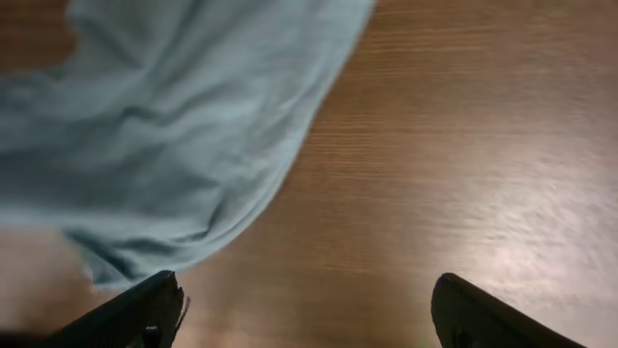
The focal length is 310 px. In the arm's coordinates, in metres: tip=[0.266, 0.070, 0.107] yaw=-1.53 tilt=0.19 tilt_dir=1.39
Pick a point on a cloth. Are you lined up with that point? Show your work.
Cloth: at (153, 130)
Where the gripper would land: (341, 159)
Gap right in the image ~ -0.136 m
Gap up in the image ~ 0.013 m
Image right, in the arm's axes = (cos(yaw), sin(yaw)) = (cos(-1.53), sin(-1.53)) = (0.041, -0.999)
Image up, in the arm's axes = (-sin(yaw), cos(yaw)) = (0.999, 0.041)
Move = gap right * image right + gap up * image up = -0.136 * (0.041, -0.999) + 0.013 * (0.999, 0.041) = (0.007, 0.136) m
Target = tip + move = (0.266, 0.070) + (0.007, 0.136) = (0.273, 0.206) m
Length of the move = sqrt(0.007**2 + 0.136**2) = 0.136 m
Lined up (within 0.02 m)? 0.136 >= 0.02, so no
